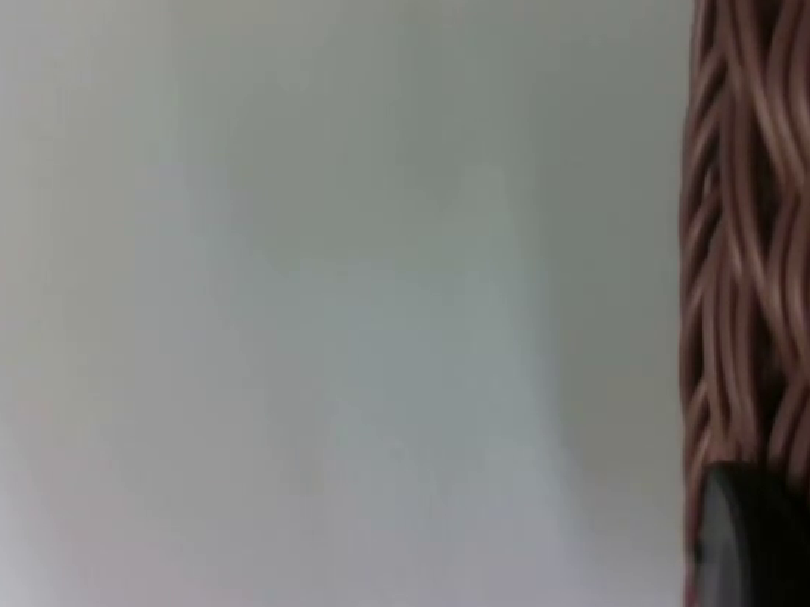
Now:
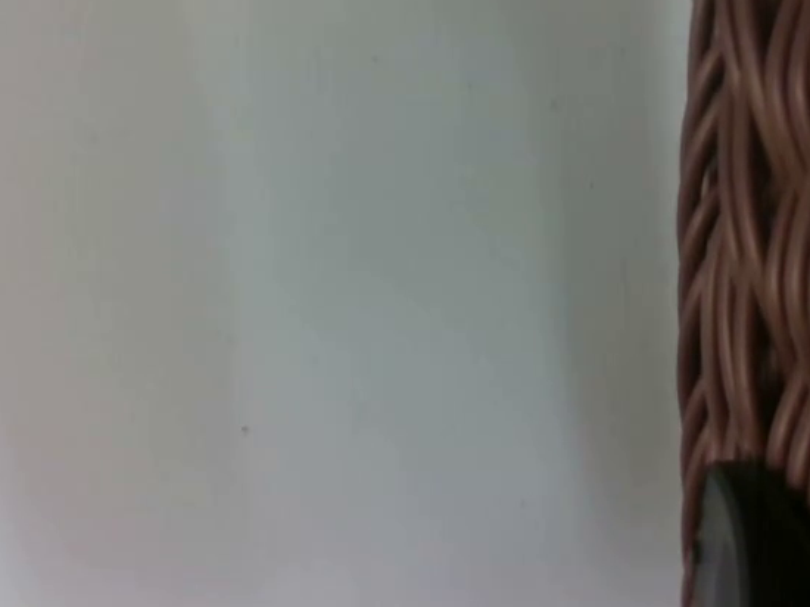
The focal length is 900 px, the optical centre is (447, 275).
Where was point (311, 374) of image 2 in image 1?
out of view
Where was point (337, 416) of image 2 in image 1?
out of view
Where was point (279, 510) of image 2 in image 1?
out of view
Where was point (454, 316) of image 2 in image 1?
out of view
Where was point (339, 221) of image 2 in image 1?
out of view
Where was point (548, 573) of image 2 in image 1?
out of view
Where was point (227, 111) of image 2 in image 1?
out of view
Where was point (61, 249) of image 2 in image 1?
out of view
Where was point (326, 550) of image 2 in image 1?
out of view
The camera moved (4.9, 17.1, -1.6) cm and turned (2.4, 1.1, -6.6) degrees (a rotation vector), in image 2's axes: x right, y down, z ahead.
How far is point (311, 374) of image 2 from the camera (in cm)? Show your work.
In image 1: out of view, so can't triangulate
Depth by eye ≈ 26.7 cm
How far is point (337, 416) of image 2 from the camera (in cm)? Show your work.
In image 1: out of view, so can't triangulate
Depth by eye ≈ 27.0 cm
